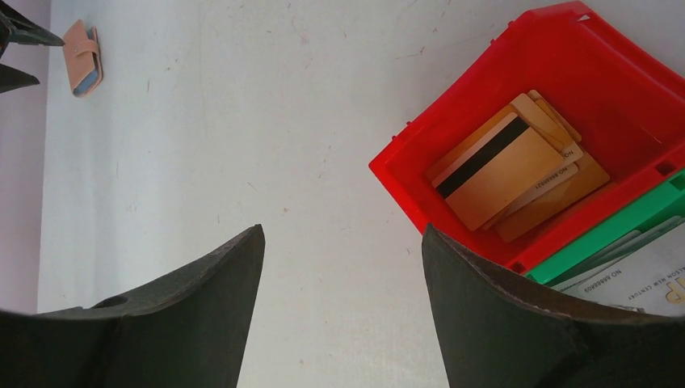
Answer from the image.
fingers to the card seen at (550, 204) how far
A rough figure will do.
I'd put it at 0.19 meters.
